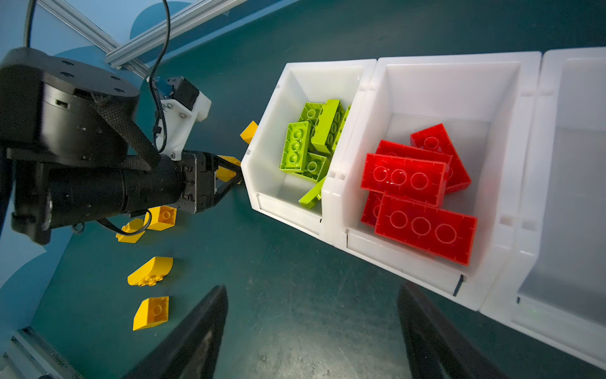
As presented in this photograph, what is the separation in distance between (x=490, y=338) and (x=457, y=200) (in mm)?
107

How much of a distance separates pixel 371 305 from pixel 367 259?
0.052 meters

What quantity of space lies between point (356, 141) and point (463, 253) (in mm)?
112

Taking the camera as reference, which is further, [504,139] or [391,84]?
[391,84]

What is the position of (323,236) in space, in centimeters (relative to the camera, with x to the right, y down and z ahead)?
(2.0, 5.9, 22.0)

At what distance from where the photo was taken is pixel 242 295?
0.916 feet

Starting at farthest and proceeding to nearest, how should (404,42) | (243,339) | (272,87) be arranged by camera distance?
1. (272,87)
2. (404,42)
3. (243,339)

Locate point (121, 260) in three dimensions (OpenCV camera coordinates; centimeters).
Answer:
(-36.1, 15.8, 41.9)

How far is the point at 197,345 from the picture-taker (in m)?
0.072

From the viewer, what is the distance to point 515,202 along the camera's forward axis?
0.134 metres

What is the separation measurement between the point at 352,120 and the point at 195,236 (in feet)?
1.006

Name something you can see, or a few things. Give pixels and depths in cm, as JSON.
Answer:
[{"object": "containers", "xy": [368, 85], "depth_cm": 21.1}]

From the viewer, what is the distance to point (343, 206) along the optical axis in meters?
0.191

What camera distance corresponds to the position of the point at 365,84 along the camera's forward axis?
0.698 feet

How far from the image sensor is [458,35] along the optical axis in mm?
276

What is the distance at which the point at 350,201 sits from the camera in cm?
19.9

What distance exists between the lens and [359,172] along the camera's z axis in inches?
7.97

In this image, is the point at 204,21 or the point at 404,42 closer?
the point at 404,42
